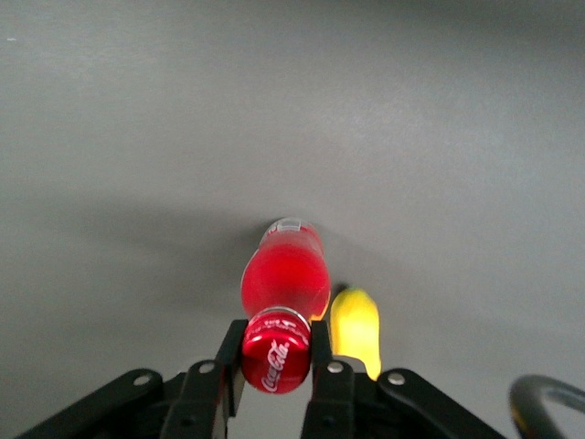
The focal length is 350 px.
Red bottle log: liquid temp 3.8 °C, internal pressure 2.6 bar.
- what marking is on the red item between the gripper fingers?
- White Coca-Cola script lettering
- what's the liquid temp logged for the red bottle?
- The logged liquid temperature is 3.8 °C.
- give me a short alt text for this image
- Gripper over red and yellow items
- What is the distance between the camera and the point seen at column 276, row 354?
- ~5 inches.
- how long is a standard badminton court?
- A standard badminton court is 13.4 metres long.
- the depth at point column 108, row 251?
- ~13 inches.
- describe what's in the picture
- A black gripper reaches around a red bottle-like item, with a smooth yellow object beside it on a plain grey surface and a black curved cable-like piece at the right edge.
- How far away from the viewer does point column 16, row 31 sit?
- ~11 inches.
